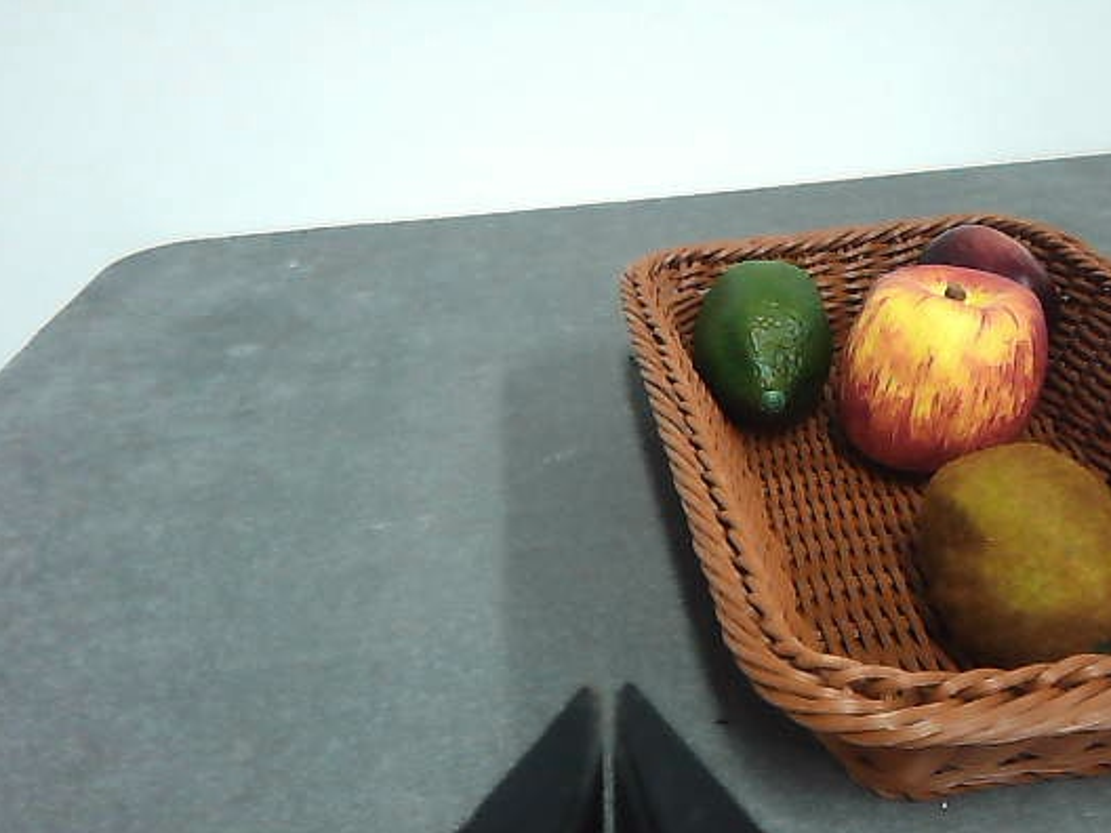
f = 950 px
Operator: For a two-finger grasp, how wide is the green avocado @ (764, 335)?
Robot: Approximately 5.4 cm.
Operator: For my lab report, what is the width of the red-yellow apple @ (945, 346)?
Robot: Approximately 6.6 cm.
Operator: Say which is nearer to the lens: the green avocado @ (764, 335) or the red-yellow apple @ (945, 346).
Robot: The red-yellow apple.
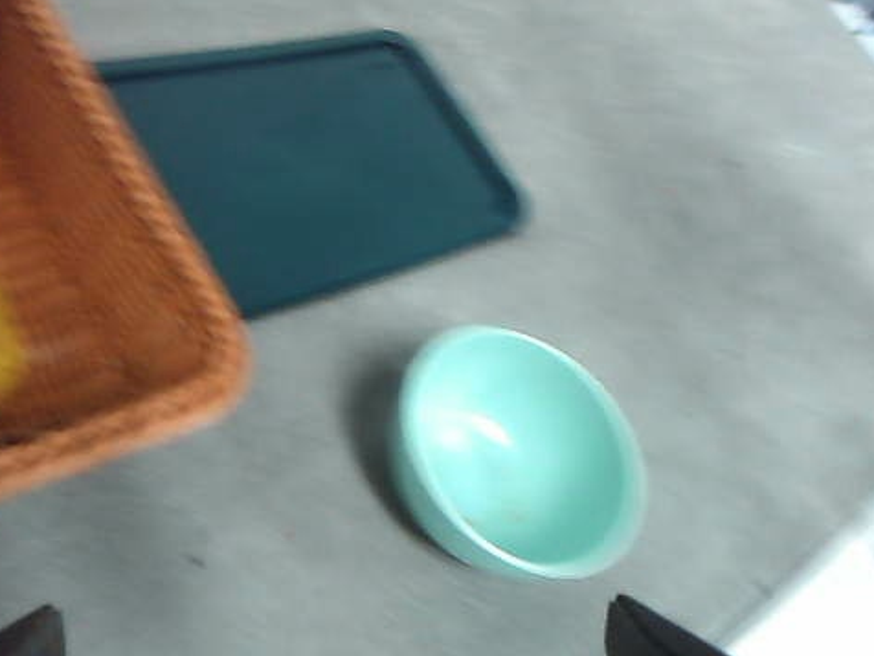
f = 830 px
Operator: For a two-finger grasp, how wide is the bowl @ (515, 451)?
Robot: Approximately 12.6 cm.
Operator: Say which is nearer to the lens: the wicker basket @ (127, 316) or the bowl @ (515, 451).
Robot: The wicker basket.
